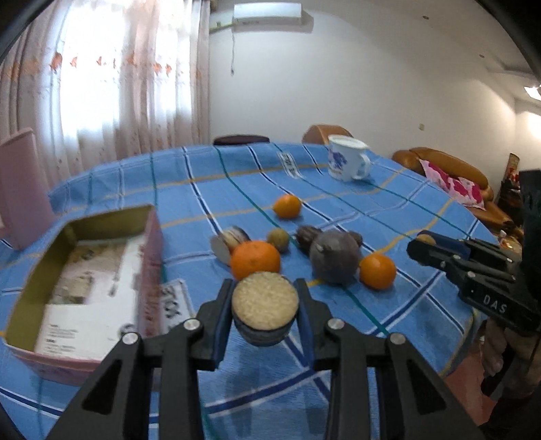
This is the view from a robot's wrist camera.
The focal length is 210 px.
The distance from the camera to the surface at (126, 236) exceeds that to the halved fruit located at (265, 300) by 13.9 cm.
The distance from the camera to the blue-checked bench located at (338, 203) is 34.9 cm.
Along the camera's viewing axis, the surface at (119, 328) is 12.4 cm out.
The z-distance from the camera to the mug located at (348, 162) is 45.5 cm.
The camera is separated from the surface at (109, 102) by 85.8 cm.
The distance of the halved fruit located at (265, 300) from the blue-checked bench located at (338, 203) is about 29.1 cm.
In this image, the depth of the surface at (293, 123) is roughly 235.5 cm.
